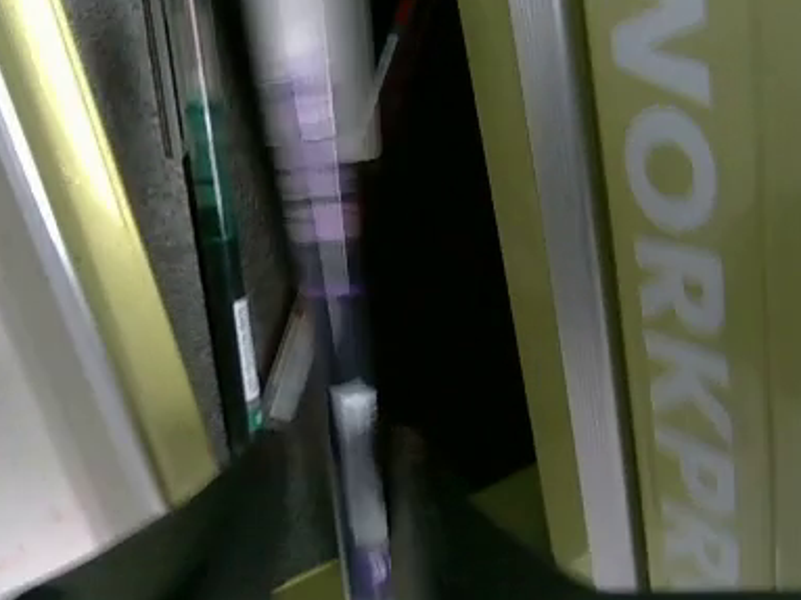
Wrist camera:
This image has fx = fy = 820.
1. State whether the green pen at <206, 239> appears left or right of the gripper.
Left.
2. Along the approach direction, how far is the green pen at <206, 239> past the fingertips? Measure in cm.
~8.9 cm.
